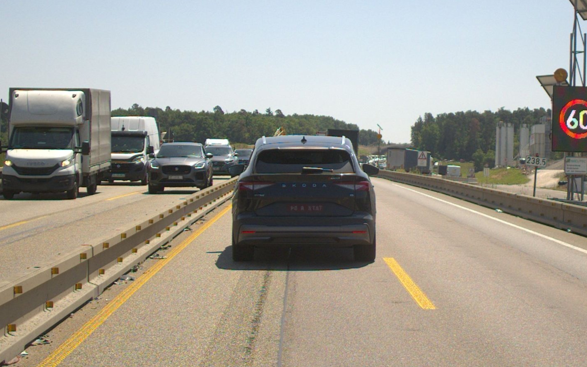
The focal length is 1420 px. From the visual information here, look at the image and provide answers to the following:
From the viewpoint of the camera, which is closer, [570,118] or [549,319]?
[549,319]

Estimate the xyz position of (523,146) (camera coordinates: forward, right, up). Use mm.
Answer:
(35533, 5795, 926)

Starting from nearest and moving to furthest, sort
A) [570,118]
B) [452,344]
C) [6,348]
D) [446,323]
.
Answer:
[6,348] < [452,344] < [446,323] < [570,118]

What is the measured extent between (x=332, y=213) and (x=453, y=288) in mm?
2247

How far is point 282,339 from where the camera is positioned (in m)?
10.9

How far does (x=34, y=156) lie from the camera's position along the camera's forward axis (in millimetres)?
39437

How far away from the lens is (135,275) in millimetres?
15790

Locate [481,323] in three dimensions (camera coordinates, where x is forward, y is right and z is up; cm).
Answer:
(1175, 156, -116)

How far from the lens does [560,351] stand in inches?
405

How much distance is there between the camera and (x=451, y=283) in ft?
49.5

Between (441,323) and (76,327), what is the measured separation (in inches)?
118

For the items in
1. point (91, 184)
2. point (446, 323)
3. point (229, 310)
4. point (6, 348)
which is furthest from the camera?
point (91, 184)

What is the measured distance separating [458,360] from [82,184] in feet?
99.4

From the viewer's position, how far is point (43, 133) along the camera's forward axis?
4159cm

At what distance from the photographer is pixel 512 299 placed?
45.4ft

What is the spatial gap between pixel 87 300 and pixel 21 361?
277cm

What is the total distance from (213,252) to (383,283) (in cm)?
479

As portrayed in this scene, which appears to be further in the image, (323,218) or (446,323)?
(323,218)

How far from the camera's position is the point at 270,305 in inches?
521

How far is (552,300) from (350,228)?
335 centimetres

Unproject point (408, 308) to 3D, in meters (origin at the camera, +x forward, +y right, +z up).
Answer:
(12.92, 1.05, -1.13)

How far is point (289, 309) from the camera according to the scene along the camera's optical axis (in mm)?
12863

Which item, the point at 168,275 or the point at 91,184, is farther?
the point at 91,184
